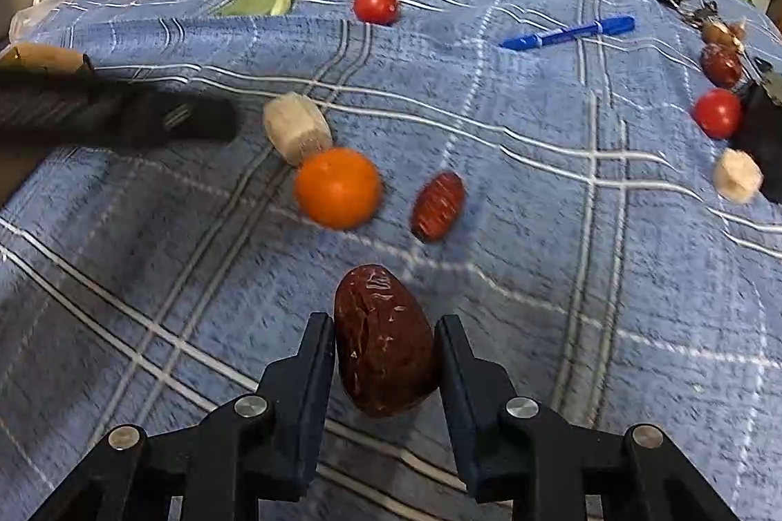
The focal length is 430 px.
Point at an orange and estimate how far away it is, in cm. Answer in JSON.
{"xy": [338, 188], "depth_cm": 15.8}
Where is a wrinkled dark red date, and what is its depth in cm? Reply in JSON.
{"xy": [388, 360], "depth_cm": 10.1}
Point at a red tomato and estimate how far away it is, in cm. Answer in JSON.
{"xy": [377, 7], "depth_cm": 26.2}
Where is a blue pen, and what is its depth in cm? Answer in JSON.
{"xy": [622, 23], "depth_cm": 26.4}
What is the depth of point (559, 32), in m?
0.252
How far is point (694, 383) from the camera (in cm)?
11.6
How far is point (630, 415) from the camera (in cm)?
11.5
